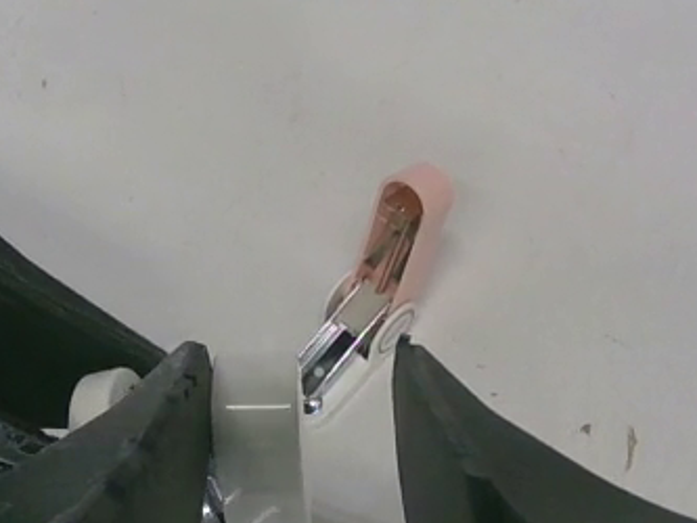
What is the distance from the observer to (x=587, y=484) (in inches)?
3.40

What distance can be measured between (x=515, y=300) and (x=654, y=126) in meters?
0.10

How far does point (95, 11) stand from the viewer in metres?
0.42

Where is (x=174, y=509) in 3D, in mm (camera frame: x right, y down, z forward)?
(-22, 31, 101)

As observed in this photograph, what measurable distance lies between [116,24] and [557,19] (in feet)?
0.72

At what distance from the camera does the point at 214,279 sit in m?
0.35

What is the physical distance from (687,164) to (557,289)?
7.7 centimetres

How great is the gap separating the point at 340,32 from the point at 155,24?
0.10 metres

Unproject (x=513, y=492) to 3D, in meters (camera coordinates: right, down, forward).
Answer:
(0.016, 0.023, 0.081)

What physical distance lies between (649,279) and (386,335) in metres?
0.10

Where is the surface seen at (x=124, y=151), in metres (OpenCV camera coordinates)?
(-0.107, -0.052, 0.383)

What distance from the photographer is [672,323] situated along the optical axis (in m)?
0.31

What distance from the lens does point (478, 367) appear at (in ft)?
1.04

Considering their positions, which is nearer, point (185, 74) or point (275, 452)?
point (275, 452)

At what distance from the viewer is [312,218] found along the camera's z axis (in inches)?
13.93

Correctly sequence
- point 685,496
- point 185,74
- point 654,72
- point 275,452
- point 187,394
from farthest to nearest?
point 185,74
point 654,72
point 685,496
point 275,452
point 187,394

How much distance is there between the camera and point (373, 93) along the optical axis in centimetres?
37.5

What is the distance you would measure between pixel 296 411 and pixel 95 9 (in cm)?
34.6

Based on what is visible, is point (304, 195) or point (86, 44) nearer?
point (304, 195)

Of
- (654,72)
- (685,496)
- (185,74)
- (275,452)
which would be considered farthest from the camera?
(185,74)

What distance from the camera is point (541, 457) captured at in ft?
0.31

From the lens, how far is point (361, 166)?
36.0cm

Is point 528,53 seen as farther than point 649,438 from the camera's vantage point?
Yes
